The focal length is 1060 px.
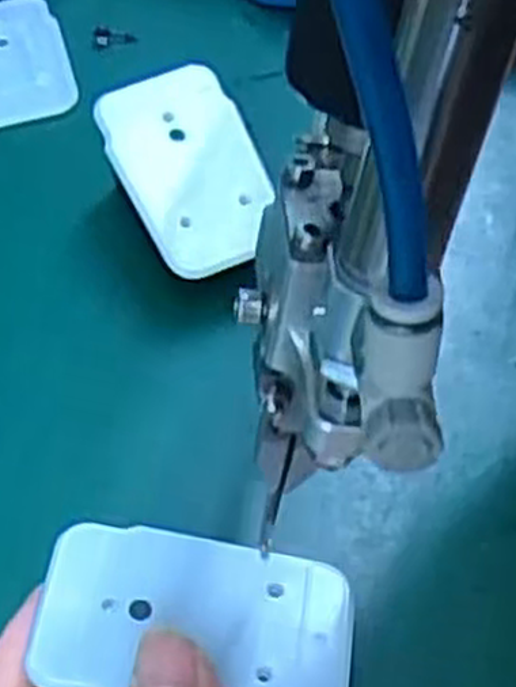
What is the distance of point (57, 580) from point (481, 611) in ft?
0.431

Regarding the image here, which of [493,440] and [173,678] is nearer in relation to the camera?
[173,678]

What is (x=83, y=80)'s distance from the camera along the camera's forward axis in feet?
1.355

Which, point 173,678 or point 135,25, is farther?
point 135,25

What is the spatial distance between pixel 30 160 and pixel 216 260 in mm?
88

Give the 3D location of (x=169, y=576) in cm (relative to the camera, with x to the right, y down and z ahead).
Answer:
(-2.0, 5.4, 24.0)

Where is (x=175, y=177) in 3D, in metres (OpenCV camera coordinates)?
(-0.028, -0.055, 0.356)

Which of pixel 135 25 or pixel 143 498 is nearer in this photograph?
pixel 143 498

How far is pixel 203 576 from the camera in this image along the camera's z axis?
0.792ft

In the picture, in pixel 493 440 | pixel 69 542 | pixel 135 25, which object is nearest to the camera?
pixel 69 542

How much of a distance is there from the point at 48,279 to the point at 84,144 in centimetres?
5.5

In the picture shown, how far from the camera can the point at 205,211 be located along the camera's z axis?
1.155ft

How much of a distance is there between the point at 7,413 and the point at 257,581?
0.124m

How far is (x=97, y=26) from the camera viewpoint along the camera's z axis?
0.431 metres

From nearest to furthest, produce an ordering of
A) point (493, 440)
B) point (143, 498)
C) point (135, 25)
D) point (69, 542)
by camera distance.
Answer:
point (69, 542) → point (143, 498) → point (493, 440) → point (135, 25)

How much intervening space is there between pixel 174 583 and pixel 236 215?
146mm

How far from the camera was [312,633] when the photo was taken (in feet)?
0.769

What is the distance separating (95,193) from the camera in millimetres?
370

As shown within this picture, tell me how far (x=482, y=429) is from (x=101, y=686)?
184 millimetres

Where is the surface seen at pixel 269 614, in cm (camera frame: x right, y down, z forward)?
(0.3, 6.1, 23.7)

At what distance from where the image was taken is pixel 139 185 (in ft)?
1.185

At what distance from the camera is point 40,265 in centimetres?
36.2

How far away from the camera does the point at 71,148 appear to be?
0.384 meters
